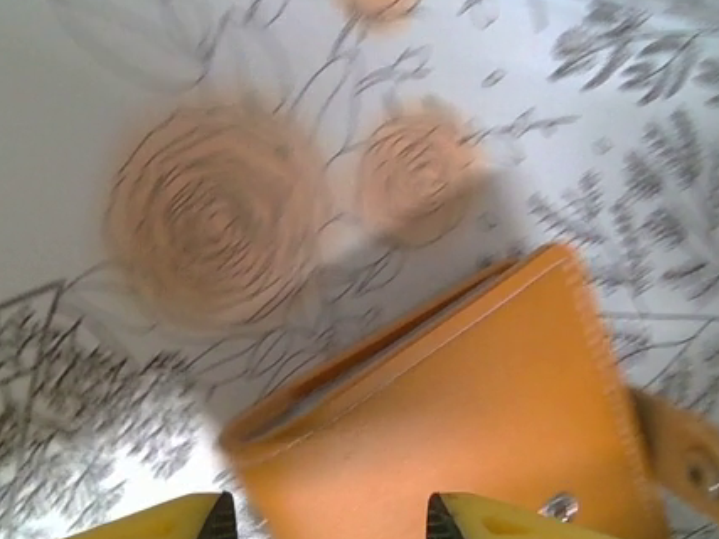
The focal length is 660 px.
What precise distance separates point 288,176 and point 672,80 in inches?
4.19

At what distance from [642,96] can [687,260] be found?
0.047 meters

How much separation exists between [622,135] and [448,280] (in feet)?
0.195

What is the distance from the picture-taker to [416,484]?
11.9 centimetres

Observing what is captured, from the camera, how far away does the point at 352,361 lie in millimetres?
131

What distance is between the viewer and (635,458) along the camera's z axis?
0.142 m

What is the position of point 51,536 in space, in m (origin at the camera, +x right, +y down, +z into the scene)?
(-0.052, 0.045, 0.107)

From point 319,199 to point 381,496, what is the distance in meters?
0.055

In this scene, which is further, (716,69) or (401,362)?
(716,69)

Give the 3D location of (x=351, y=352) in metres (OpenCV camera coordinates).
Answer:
(-0.002, 0.017, 0.131)

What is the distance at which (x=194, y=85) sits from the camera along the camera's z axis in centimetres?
11.0

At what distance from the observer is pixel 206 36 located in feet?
0.362

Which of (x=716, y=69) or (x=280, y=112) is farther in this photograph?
(x=716, y=69)

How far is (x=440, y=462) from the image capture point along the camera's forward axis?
0.397 ft

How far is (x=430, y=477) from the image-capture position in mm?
120

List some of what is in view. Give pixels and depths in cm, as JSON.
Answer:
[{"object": "orange card holder", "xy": [448, 416], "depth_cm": 12.1}]

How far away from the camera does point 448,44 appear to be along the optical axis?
0.134 metres

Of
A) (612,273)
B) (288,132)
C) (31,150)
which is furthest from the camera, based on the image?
(612,273)
